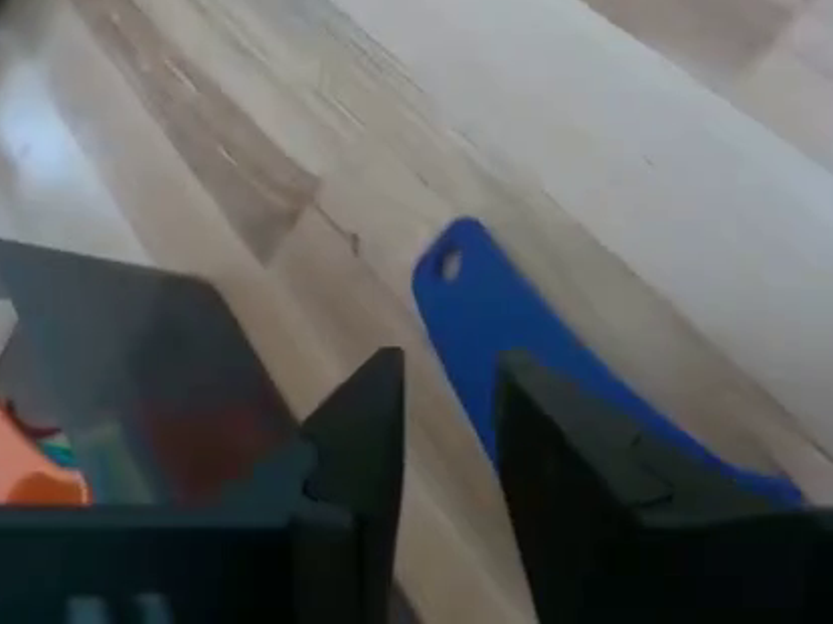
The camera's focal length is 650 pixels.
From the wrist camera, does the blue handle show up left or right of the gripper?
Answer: Right.
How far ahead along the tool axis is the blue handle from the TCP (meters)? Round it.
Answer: 0.06 m.
